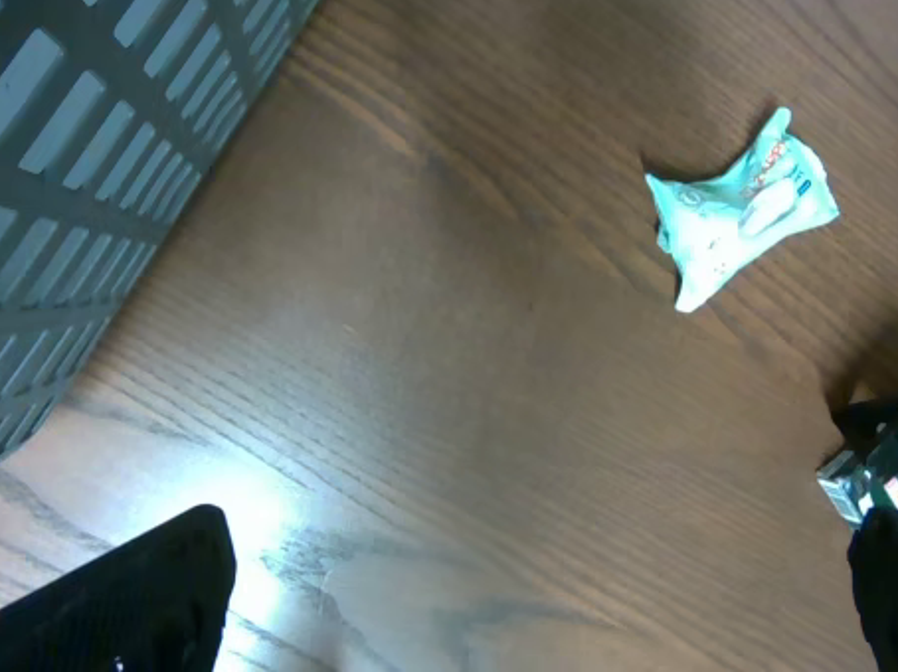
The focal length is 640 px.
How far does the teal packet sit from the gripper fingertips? About 29.1 cm.
